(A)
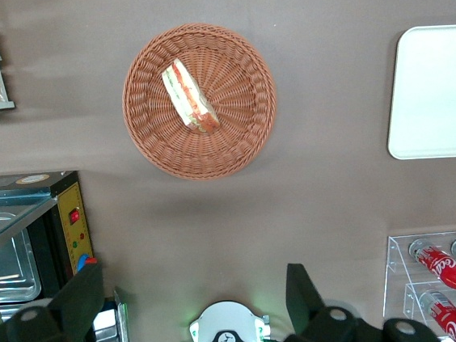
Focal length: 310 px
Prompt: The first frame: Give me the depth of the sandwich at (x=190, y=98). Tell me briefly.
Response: 21.3 in.

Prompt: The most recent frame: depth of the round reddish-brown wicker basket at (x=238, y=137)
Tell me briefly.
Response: Approximately 25.6 in.

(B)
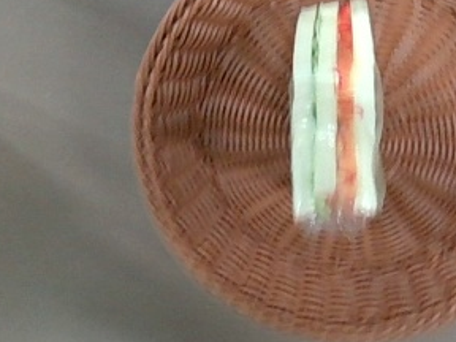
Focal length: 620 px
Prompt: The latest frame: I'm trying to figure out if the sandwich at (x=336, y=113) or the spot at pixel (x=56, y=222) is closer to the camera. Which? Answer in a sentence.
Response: It looks like the sandwich at (x=336, y=113) is nearer.

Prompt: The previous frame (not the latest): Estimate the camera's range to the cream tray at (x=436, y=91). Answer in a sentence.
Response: The depth is 25.6 in.

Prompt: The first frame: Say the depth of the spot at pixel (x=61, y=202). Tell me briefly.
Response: About 23.5 in from the camera.

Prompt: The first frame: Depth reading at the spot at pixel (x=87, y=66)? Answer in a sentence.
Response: It's about 24.4 in away.

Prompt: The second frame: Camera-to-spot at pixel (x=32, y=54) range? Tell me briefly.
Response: About 18.9 in from the camera.

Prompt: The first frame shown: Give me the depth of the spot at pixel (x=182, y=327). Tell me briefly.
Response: Depth: 31.6 in.

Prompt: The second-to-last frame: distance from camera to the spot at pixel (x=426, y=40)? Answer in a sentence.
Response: Its depth is about 24.5 in.

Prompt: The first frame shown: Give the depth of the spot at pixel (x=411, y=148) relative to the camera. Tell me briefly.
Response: 26.8 in or so.

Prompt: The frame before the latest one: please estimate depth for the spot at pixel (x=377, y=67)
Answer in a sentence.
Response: I'd estimate 25.0 in.

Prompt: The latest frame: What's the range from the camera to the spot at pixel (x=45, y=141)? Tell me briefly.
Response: 19.8 in from the camera.

